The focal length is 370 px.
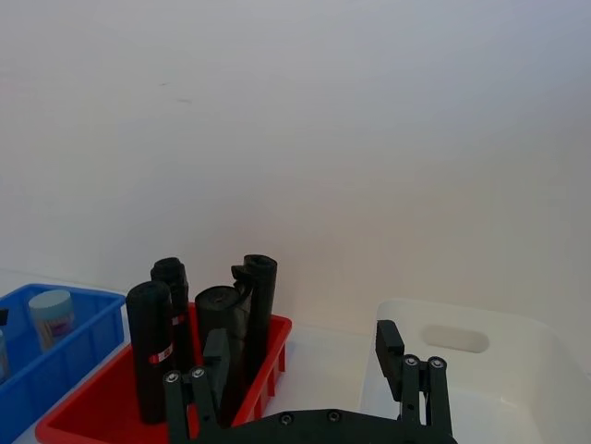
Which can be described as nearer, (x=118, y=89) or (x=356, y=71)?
(x=356, y=71)

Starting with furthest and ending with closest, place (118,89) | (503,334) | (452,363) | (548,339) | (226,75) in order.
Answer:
(118,89)
(226,75)
(452,363)
(503,334)
(548,339)

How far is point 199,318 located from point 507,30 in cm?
45.4

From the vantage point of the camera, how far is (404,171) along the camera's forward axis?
1.580 ft

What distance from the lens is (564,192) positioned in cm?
43.5

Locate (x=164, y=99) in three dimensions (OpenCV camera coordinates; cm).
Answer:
(-19.7, -18.7, 55.0)

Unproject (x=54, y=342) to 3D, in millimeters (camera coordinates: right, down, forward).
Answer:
(-332, 167, 500)

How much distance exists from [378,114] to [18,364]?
1.974ft

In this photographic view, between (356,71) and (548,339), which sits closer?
(548,339)

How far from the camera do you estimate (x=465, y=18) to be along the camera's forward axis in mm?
411

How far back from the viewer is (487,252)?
481mm

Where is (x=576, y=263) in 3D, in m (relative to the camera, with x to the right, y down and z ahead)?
(0.356, 0.051, 0.454)

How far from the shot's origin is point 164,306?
1.209 ft

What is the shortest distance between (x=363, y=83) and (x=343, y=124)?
0.056 m

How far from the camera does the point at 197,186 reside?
1.900ft

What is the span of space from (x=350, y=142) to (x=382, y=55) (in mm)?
113

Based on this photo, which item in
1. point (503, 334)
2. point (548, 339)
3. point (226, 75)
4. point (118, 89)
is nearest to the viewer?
point (548, 339)

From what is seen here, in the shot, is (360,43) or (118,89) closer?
(360,43)

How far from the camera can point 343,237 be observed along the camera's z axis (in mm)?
534

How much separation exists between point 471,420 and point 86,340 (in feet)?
1.576

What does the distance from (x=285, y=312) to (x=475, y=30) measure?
0.470 m

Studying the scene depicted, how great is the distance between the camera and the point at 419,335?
1.469 feet

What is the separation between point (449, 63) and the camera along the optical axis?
16.89 inches
